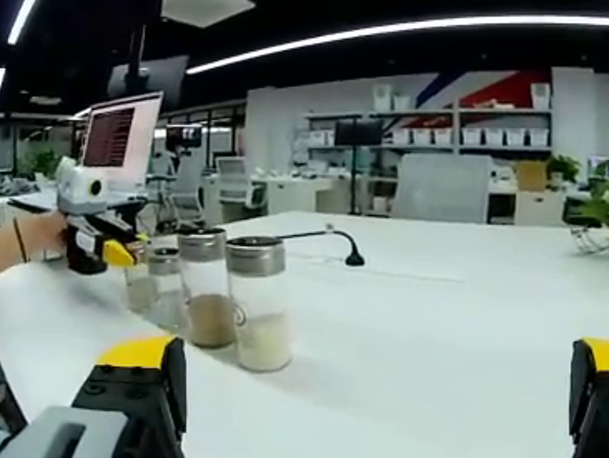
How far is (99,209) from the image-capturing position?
0.472 metres

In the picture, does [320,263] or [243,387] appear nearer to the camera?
[243,387]

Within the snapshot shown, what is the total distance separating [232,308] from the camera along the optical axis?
32.3 cm

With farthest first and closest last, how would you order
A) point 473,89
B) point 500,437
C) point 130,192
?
1. point 473,89
2. point 130,192
3. point 500,437

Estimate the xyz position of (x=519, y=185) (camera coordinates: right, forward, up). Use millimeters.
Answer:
(1791, 2529, 334)

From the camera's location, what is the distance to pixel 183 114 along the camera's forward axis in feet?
19.059

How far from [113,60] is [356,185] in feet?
13.279

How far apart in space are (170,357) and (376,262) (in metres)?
0.611

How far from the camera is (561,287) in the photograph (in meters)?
0.453

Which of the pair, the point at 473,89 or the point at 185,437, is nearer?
the point at 185,437

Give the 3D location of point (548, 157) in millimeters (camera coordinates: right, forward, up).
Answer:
(3386, 3988, 949)

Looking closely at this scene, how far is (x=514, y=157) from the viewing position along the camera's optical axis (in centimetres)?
426.9

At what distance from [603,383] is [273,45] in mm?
4768

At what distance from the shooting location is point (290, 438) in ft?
0.746

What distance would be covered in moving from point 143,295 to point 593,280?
0.708 meters

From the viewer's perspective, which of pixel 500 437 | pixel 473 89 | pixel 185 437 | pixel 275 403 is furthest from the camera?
pixel 473 89

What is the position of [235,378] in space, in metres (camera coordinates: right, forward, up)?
(-0.070, 0.306, -0.140)

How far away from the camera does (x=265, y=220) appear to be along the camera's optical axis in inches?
47.77

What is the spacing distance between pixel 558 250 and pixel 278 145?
17.649 feet

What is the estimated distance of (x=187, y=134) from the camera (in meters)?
4.893

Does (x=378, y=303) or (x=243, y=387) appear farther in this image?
(x=378, y=303)

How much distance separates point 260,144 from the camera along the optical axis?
5.820 m

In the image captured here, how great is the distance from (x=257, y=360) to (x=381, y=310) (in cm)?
20.4
